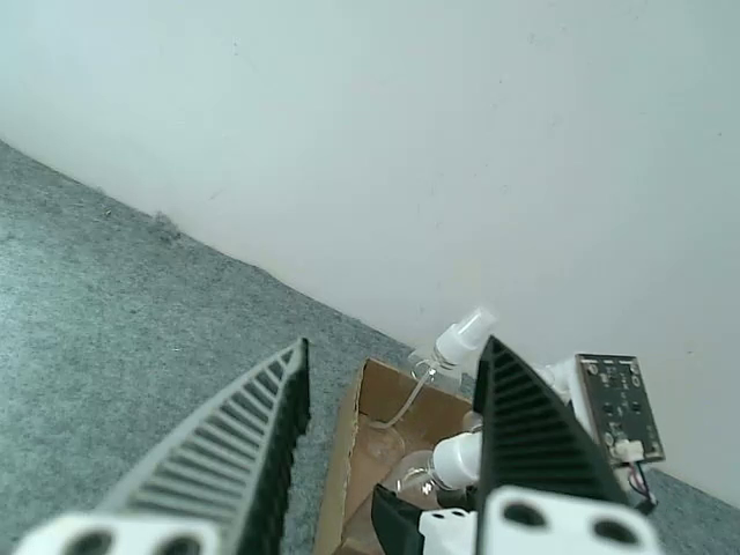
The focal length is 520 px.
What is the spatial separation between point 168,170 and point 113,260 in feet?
0.49

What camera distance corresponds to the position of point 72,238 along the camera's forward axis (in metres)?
0.40

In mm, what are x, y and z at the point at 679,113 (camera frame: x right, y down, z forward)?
(232, -127, 393)

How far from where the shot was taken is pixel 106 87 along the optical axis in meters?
0.48

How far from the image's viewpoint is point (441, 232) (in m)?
0.49

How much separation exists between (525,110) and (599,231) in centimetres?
12.5

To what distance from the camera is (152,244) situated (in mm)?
425

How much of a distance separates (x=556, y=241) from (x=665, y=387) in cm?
19.6

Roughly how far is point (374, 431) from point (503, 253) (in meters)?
0.20

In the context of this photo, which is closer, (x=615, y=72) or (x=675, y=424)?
(x=615, y=72)

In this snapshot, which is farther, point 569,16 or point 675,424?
point 675,424

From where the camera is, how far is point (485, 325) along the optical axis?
343 mm

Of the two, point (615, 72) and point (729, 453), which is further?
point (729, 453)

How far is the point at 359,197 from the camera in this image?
485 mm

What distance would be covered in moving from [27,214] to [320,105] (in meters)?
0.24

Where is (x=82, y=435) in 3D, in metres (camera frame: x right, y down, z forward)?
(-0.155, 0.083, 0.284)

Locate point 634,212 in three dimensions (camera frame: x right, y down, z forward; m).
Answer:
(0.221, -0.059, 0.438)

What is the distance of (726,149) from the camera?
397 mm

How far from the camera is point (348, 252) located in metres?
0.52

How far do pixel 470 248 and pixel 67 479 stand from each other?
0.36 meters

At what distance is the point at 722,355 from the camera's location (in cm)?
48.6
